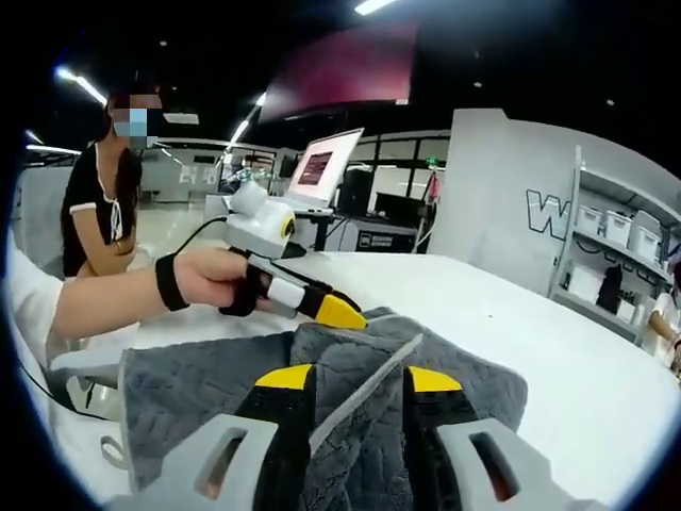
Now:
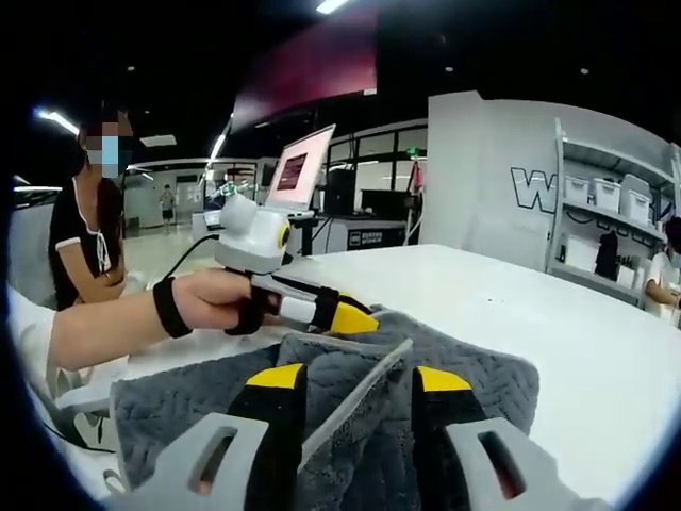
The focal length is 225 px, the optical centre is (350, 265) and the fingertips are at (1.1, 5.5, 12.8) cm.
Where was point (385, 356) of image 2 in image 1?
[395, 350]
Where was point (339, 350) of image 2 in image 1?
[352, 341]
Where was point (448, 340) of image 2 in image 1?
[449, 346]
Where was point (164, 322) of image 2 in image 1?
[163, 295]
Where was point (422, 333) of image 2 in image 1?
[426, 337]
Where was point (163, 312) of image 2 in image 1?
[163, 286]
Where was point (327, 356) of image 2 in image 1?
[340, 345]
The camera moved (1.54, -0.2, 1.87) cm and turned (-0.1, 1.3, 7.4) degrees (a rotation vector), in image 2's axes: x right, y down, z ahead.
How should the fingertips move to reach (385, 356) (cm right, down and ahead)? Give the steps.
Same point in image 1: (395, 350)
Lens distortion: too large to triangulate
Estimated depth ≈ 15.4 cm
Right of the camera ≈ 2.5 cm
Down from the camera ≈ 6.7 cm
Offset = (right, down, depth) − fingertips = (2.5, 6.7, 15.4) − (1.1, 5.5, 12.8) = (1.4, 1.2, 2.6) cm
Between the fingers? no
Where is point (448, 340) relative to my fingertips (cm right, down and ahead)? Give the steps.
Same point in image 1: (449, 346)
Lens distortion: too large to triangulate
Estimated depth ≈ 22.9 cm
Right of the camera ≈ 11.2 cm
Down from the camera ≈ 8.5 cm
Offset = (right, down, depth) − fingertips = (11.2, 8.5, 22.9) − (1.1, 5.5, 12.8) = (10.1, 3.0, 10.1) cm
Between the fingers? no
